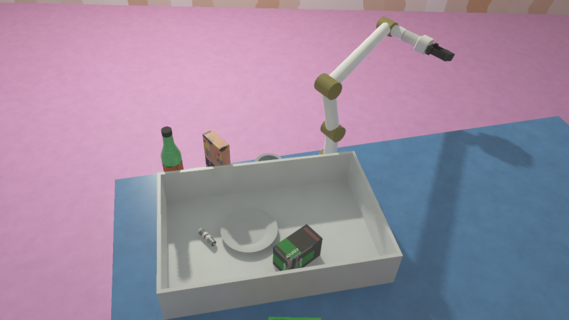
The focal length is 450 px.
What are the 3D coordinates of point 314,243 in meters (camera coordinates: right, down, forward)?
(0.078, 0.221, 1.200)

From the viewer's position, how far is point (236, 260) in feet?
4.087

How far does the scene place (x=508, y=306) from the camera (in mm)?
1173

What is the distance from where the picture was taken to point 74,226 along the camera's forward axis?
7.498 feet

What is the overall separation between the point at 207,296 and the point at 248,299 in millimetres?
107

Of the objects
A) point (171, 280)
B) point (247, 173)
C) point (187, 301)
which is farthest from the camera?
point (247, 173)

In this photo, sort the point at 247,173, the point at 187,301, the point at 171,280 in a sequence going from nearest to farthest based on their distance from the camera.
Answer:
the point at 187,301 → the point at 171,280 → the point at 247,173

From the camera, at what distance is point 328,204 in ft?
4.618

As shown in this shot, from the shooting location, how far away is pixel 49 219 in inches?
91.04

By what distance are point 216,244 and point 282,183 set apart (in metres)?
0.294

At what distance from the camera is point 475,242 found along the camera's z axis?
4.338ft

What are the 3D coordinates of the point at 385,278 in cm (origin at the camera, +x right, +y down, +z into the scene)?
(26.7, 31.2, 119.4)

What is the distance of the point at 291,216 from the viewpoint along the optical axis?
4.490ft

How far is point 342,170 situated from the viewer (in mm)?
1457

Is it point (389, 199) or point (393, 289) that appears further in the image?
point (389, 199)

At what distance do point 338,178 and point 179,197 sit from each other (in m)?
0.508

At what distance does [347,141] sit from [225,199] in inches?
61.76

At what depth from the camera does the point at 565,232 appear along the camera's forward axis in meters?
1.363

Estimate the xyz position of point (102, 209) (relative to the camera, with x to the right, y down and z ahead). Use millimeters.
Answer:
(-951, 261, 2370)

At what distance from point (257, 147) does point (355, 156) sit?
142.6cm

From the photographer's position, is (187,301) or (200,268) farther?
(200,268)

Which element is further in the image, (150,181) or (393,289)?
(150,181)

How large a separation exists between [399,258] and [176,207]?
2.197 ft
